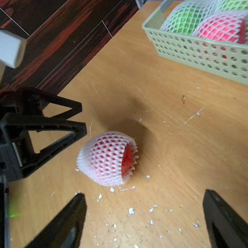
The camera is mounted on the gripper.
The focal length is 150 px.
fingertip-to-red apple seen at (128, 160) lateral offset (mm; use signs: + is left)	22
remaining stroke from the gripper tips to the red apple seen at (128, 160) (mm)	116
